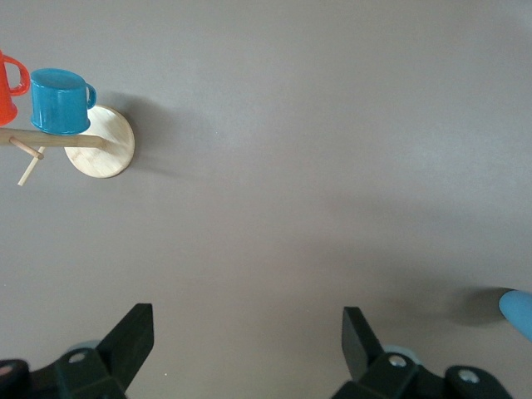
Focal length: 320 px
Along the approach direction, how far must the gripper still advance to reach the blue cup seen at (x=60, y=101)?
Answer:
Still 286 mm.
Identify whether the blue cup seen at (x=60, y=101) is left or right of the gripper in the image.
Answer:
I'd say left.
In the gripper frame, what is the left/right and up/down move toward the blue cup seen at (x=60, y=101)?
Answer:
Move the gripper 274 mm to the left and 176 mm up.
